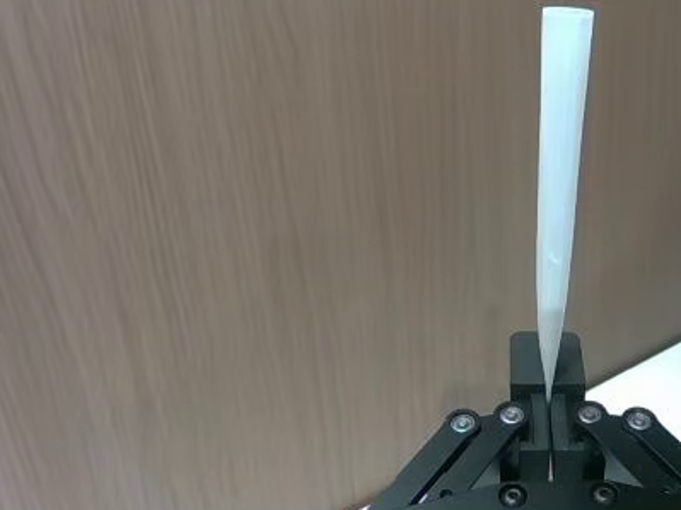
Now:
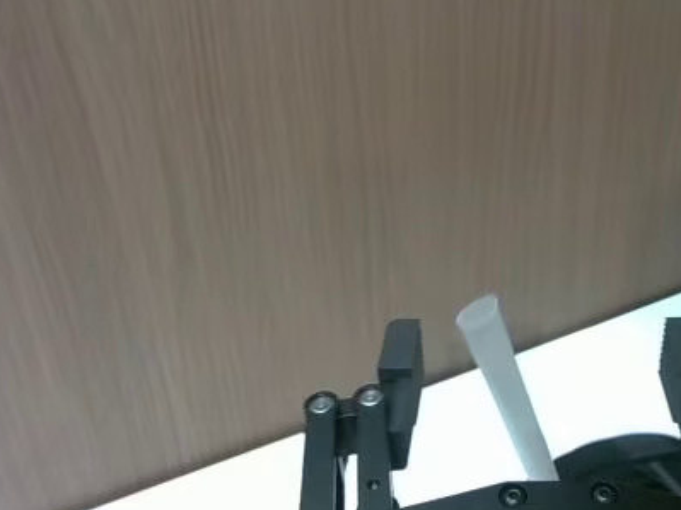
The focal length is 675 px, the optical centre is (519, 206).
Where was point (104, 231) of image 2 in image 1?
[69, 401]
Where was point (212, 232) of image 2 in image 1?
[169, 387]
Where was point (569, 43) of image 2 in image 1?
[484, 175]
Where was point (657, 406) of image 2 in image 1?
hidden
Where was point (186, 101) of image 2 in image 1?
[140, 277]
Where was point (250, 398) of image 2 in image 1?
out of view
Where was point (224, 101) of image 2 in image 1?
[174, 272]
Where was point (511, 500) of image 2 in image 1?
on the gripper
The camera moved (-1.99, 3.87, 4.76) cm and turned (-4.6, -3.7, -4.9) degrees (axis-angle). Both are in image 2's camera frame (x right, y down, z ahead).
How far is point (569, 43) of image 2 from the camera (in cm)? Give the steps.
Match in image 1: (484, 175)
Lens distortion: small
Corrected for the turn = (484, 175) rotated by (4.6, 3.7, 4.9) degrees = (533, 119)
Parallax in y = 119 − 43 = 76 px
Pixels from centre = 119 − 206 = -87 px
Depth = (focal length × move down − pixels from centre × move ahead) ÷ parallax = (675 × 3.87 − (-87) × 4.76) ÷ 76 = (2612.25 − (-414.12)) ÷ 76 = 3026.37 ÷ 76 = 39.8 cm
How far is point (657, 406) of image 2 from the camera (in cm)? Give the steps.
Match in image 1: hidden, so can't triangulate
Estimated depth ≈ 42.4 cm
